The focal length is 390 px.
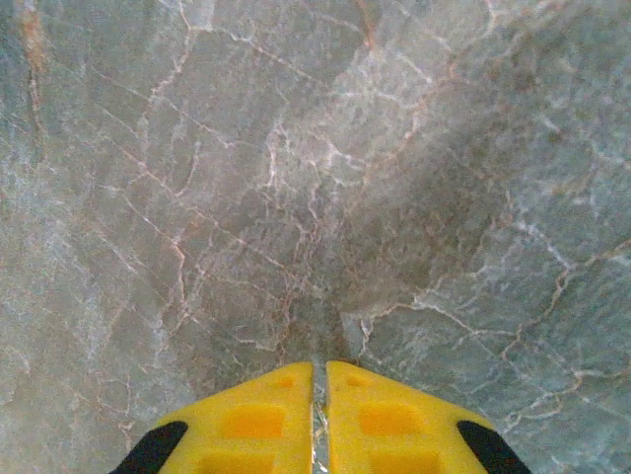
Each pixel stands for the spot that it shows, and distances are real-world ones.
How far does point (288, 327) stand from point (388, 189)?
0.157 ft

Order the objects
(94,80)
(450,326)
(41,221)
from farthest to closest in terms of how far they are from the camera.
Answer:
(41,221), (94,80), (450,326)

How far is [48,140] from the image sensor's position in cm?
12.3

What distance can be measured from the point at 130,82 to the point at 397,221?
0.078 meters

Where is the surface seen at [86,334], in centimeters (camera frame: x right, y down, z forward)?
(-9.3, 4.0, 15.3)

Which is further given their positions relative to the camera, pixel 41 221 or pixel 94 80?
pixel 41 221

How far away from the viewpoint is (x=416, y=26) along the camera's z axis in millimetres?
67

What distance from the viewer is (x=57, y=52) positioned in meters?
0.108

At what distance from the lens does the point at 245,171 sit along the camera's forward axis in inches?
3.66

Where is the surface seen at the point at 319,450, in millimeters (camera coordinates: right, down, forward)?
(0, 64, 113)

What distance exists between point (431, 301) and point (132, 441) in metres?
0.154

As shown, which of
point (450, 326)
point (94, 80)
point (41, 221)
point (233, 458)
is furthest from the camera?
point (41, 221)

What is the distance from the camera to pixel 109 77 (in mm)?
102

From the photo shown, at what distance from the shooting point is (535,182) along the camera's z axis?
0.067 meters

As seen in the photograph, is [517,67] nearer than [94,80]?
Yes

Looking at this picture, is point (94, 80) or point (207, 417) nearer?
point (207, 417)

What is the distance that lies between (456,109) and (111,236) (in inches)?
4.34

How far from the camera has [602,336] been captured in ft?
0.231

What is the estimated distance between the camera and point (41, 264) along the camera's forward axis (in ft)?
0.492

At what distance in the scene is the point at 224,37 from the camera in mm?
84

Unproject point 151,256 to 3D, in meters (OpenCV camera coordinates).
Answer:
(-0.052, 0.007, 0.119)

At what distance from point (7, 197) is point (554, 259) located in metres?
0.179
